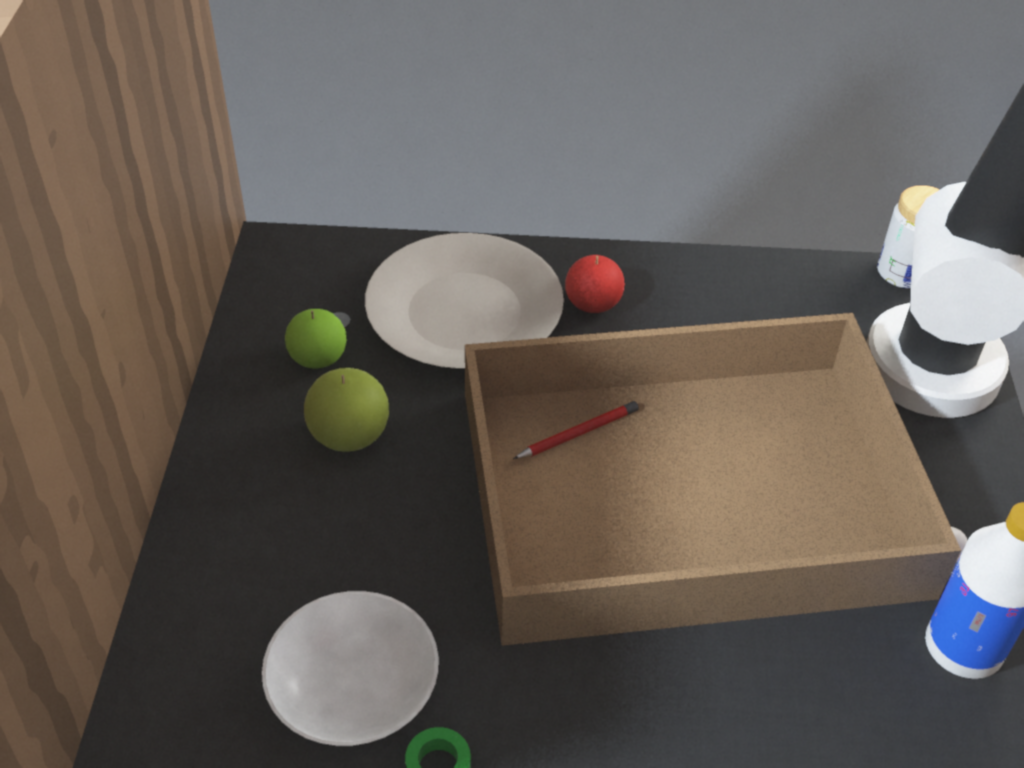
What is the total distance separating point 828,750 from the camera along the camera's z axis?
105.1 centimetres

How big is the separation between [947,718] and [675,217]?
1.869 meters

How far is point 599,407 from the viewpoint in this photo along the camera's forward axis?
130.5cm

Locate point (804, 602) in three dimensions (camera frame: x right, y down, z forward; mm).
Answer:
(259, 194, 1129)

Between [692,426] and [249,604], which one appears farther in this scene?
[692,426]

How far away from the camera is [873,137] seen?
3045 mm

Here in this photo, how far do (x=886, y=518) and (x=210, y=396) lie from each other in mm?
684

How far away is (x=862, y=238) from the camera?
2787mm

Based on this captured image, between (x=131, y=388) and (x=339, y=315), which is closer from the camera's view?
(x=131, y=388)

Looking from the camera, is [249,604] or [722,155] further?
[722,155]

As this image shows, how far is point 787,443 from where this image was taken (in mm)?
1277

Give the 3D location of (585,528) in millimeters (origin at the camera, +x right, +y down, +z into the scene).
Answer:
(69, 136, 1199)

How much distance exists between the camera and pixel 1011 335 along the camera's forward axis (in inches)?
101.79

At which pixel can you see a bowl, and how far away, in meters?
(350,668), 1.091 meters

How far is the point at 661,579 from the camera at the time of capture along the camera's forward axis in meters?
1.074

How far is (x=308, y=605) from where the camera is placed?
1.097 metres

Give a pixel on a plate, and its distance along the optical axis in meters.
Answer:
(461, 296), 1.415 meters

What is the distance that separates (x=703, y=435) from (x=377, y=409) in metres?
0.329

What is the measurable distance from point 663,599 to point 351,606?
0.888 feet
